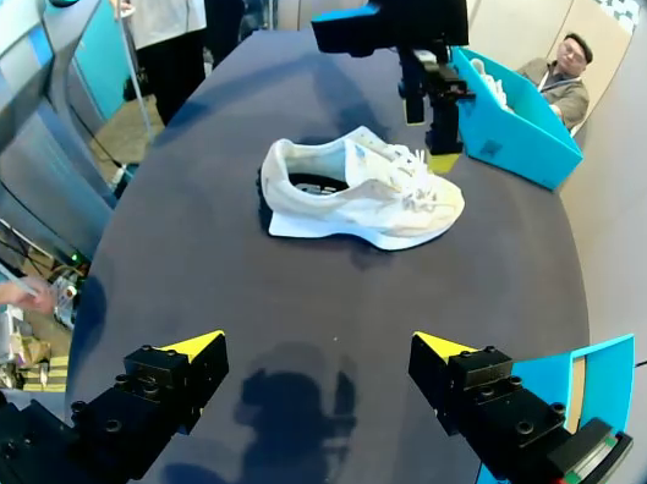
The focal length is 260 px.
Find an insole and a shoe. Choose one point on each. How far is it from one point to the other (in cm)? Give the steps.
Insole: pixel (311, 183), depth ≈ 33.5 cm
Shoe: pixel (360, 186), depth ≈ 26.2 cm
Gap across the image ≈ 5.7 cm
Depth gap = 33.5 − 26.2 = 7.3 cm
Straight-line distance = √(gap across the image² + depth gap²) = √(5.7² + 7.3²) = 9.3 cm
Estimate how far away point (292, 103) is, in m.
0.483
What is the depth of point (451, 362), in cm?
7.7
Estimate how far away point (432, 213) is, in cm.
31.3
